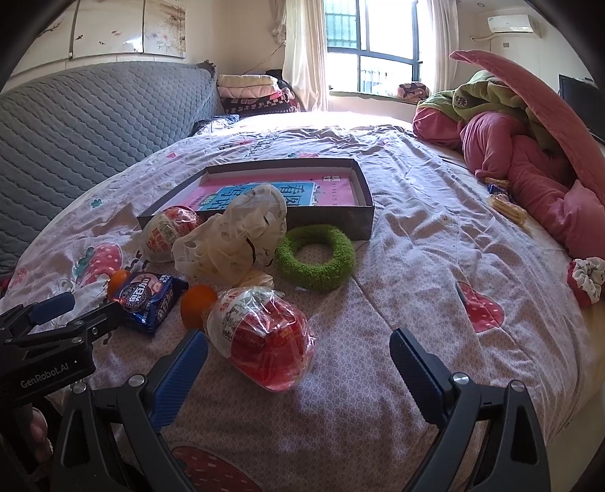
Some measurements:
Operator: how much farther is the spot at (483, 256) compared to the spot at (146, 359)
Answer in centimeters.
Robot: 8 cm.
Operator: Can you tell if the spot at (163, 112) is closer to the camera than the spot at (188, 433)?
Robot: No.
Operator: Say whether the spot at (470, 217) is located less than 40 cm from the camera that shot this.
Robot: Yes.
Operator: From the camera's point of view, is the spot at (286, 84) or the spot at (123, 352) farther away?
Robot: The spot at (286, 84).
Operator: Please determine how far apart the spot at (470, 217) and the spot at (163, 112) are. Answer in centimeters.
Robot: 136 cm.
